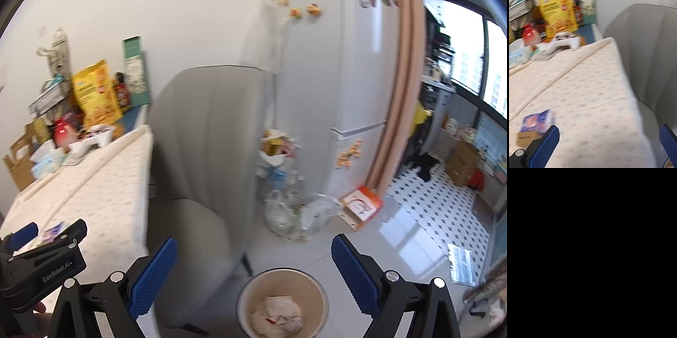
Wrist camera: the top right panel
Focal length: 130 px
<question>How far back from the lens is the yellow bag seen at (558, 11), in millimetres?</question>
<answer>The yellow bag seen at (558, 11) sits about 610 millimetres away.</answer>
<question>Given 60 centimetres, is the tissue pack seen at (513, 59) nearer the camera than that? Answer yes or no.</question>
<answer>Yes</answer>
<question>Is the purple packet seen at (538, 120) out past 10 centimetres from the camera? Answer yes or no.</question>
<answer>Yes</answer>
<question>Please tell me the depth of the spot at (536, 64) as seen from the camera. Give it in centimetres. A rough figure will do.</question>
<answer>It's roughly 46 centimetres from the lens.</answer>
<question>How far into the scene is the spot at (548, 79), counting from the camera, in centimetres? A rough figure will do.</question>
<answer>Roughly 34 centimetres.</answer>
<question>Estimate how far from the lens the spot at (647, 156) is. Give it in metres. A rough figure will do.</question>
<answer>It's 0.17 metres away.</answer>
